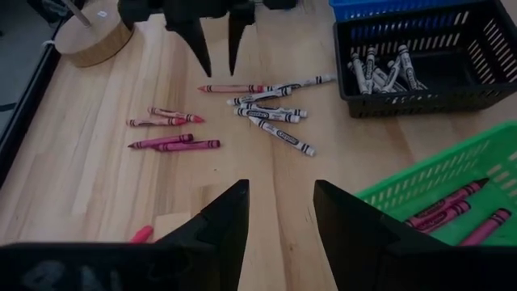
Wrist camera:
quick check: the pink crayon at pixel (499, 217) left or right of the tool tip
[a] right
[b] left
[a] right
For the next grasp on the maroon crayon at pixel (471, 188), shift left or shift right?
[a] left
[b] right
[b] right
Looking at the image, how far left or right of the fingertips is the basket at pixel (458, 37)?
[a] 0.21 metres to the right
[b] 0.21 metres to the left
[a] 0.21 metres to the right
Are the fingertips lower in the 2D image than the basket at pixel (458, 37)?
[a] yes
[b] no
[a] yes
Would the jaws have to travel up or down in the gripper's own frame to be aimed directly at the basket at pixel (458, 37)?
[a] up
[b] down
[a] up
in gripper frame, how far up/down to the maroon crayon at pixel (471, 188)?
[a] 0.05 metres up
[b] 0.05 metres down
[b] 0.05 metres down
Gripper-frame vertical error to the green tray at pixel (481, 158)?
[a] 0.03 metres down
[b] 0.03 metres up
[a] 0.03 metres down
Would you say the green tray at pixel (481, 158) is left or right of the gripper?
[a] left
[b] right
[b] right
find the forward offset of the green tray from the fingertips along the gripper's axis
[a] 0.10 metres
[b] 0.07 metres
[a] 0.10 metres
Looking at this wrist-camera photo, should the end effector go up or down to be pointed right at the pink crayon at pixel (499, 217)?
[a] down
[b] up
[a] down
